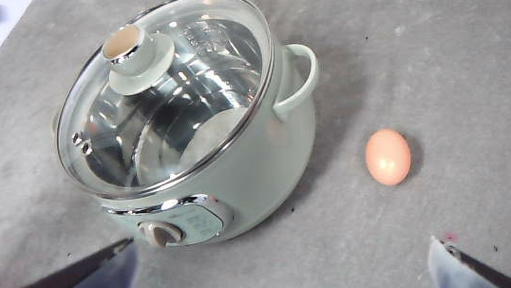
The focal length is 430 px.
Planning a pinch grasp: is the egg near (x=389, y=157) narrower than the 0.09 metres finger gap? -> yes
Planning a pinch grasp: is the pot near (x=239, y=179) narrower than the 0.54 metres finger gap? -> yes
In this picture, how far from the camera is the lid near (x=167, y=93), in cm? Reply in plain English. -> From the viewpoint of this photo, the lid near (x=167, y=93) is 50.0 centimetres away.
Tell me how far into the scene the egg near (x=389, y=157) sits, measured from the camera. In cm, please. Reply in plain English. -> From the lens, the egg near (x=389, y=157) is about 40.2 centimetres away.
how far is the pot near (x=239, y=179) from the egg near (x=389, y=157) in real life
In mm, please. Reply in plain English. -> The real-world distance between the egg near (x=389, y=157) and the pot near (x=239, y=179) is approximately 141 millimetres.
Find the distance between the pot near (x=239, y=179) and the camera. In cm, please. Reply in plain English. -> From the lens, the pot near (x=239, y=179) is about 37.6 centimetres away.
